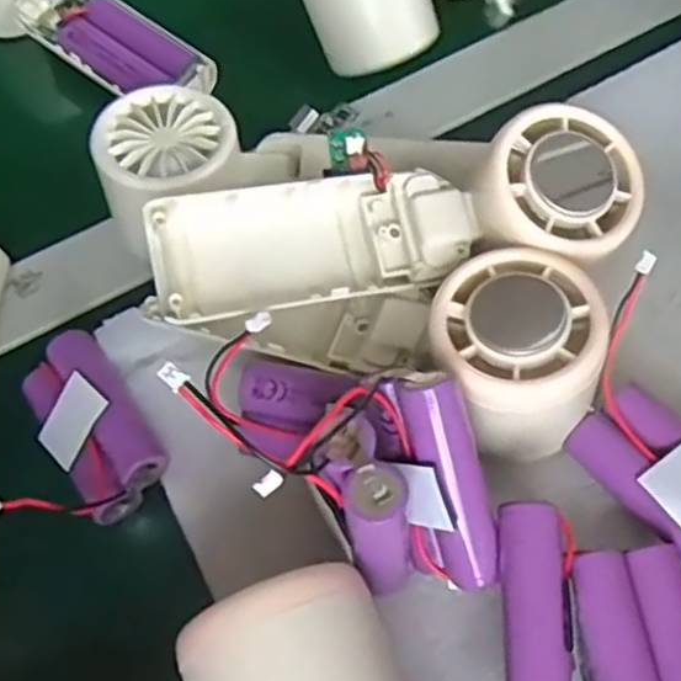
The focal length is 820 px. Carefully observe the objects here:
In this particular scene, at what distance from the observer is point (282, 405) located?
0.894ft

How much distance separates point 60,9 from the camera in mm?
410

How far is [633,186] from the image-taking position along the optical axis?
0.275 m

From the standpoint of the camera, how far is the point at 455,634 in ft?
0.846

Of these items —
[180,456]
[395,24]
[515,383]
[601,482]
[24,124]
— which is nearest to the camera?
[515,383]

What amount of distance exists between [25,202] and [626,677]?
406 millimetres

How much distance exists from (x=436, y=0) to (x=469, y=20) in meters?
0.018

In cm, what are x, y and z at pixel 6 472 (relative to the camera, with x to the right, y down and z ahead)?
(-13.0, 5.2, 32.6)

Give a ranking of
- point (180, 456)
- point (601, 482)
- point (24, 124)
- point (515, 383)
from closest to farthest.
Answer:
1. point (515, 383)
2. point (601, 482)
3. point (180, 456)
4. point (24, 124)

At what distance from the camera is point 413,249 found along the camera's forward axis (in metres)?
0.284

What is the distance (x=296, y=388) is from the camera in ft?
0.889

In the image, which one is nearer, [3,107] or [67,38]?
[67,38]

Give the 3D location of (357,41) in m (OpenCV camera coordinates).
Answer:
(0.008, -0.136, 0.374)

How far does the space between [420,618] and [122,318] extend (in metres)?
0.161

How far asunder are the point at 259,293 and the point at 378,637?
12.1cm

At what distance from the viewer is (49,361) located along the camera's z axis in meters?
0.311

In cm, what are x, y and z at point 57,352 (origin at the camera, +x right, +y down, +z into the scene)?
(-10.6, 0.5, 31.2)

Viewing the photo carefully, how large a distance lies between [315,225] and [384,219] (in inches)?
0.97

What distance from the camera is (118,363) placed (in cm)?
31.5

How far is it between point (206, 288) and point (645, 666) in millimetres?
180

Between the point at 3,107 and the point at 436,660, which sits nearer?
the point at 436,660

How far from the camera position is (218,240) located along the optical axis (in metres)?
0.279

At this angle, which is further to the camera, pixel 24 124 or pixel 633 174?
pixel 24 124
